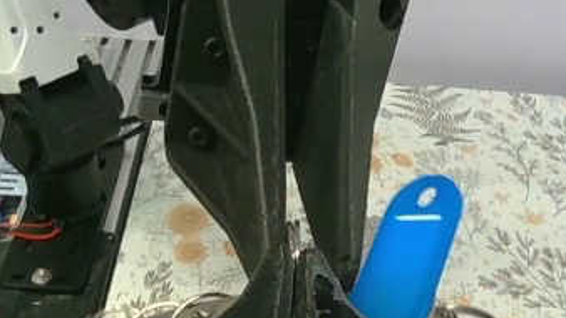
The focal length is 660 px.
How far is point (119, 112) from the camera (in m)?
0.536
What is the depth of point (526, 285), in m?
0.586
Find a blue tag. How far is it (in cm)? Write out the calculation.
Position in the image: (396, 290)
Endpoints: (373, 241), (442, 271)
Size in pixels = √((442 − 373)² + (271 − 241)²) = 75 px
Actual size ≈ 1.8 cm
Depth = focal length × actual size / size in pixels = 660 × 1.8 / 75 = 15.8 cm
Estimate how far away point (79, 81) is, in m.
0.503
